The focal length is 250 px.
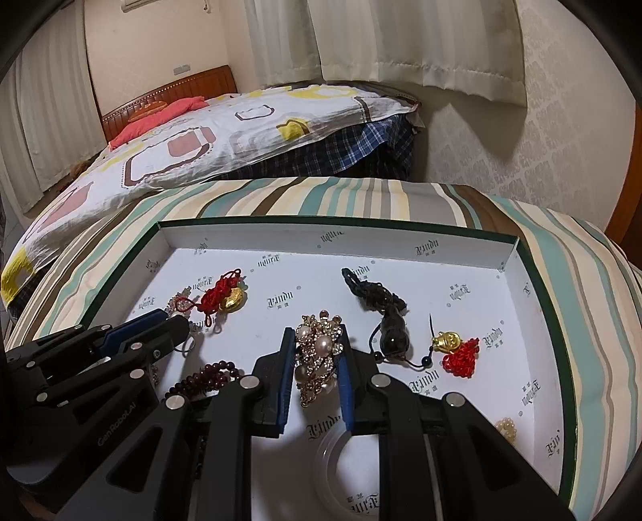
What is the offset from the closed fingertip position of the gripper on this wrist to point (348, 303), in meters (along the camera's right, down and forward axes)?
(0.022, -0.017, 0.033)

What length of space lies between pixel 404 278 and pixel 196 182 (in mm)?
506

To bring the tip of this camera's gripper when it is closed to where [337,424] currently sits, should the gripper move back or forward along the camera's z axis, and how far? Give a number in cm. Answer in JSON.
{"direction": "back", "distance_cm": 2.6}

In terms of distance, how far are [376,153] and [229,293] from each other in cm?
63.5

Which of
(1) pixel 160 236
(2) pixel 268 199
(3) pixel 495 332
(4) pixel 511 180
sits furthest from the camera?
(4) pixel 511 180

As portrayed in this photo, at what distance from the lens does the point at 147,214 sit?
0.313m

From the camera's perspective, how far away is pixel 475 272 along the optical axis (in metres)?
0.164

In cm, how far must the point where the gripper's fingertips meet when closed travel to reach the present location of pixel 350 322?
3.3

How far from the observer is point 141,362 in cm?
8.9

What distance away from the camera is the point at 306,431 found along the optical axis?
10.9 centimetres

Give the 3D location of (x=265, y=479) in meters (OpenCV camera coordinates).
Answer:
(-0.024, 0.104, 0.091)

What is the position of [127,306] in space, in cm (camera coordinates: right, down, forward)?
(-17.3, 2.9, 18.0)

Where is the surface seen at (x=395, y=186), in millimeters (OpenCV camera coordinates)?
(107, -116, 296)

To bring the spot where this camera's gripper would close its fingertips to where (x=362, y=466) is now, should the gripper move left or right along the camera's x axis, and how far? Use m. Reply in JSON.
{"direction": "right", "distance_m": 0.023}

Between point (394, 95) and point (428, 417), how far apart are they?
3.113 feet

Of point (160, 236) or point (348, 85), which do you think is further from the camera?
point (348, 85)

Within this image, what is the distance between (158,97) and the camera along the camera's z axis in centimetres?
152.7

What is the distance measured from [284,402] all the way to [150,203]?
1.408 ft

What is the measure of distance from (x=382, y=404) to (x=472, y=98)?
2.666 ft

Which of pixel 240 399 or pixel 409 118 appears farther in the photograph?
pixel 409 118

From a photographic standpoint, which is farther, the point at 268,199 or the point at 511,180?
the point at 511,180

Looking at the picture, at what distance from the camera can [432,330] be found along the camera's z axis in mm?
139

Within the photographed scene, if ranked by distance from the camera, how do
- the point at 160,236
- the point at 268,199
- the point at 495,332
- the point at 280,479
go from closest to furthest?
the point at 280,479 < the point at 495,332 < the point at 160,236 < the point at 268,199

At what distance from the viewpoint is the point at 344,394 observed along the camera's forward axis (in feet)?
0.248

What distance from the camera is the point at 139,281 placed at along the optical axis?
19.5 centimetres

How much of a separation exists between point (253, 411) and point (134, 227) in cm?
34.9

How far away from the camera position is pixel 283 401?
72 millimetres
